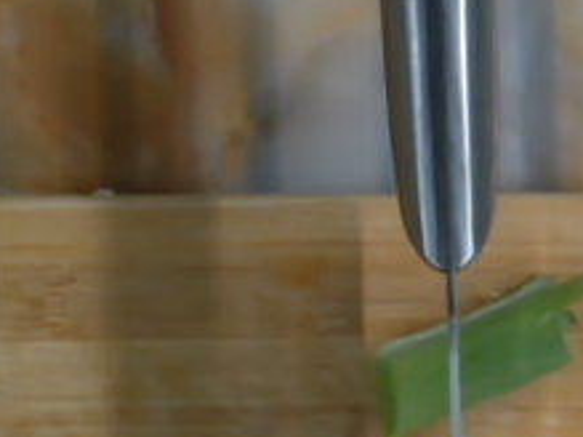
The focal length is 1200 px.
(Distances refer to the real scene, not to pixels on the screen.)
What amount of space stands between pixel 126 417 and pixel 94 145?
0.256 ft

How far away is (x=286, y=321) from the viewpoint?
33.4cm

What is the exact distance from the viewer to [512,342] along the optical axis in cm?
32.0

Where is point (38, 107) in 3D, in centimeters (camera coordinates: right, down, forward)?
(-7.1, -3.2, 35.9)

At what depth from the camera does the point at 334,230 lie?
0.33m

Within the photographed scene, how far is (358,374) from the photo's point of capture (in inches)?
13.06

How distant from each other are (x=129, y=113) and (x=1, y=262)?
0.05 meters

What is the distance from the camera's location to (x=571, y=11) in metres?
0.34

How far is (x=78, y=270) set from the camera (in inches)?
13.45

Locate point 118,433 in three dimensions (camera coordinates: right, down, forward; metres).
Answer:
(-0.047, 0.059, 0.341)

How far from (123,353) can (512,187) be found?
117 mm

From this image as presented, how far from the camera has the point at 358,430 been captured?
0.33m

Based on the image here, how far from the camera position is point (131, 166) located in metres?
0.36

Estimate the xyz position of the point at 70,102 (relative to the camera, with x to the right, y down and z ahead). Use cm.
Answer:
(-6.2, -3.3, 35.8)

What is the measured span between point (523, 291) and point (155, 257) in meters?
0.10

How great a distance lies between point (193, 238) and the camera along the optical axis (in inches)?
13.30
